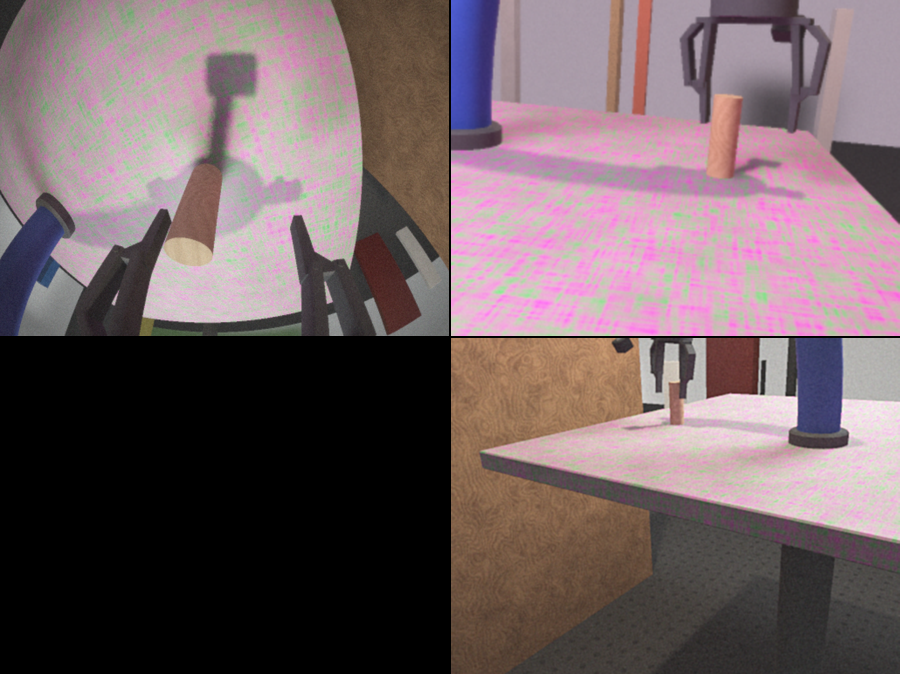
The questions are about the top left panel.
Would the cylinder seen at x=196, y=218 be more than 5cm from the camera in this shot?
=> Yes
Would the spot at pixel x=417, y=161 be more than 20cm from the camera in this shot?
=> Yes
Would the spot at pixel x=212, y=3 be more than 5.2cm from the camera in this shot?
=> Yes
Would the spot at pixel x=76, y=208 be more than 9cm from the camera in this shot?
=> Yes
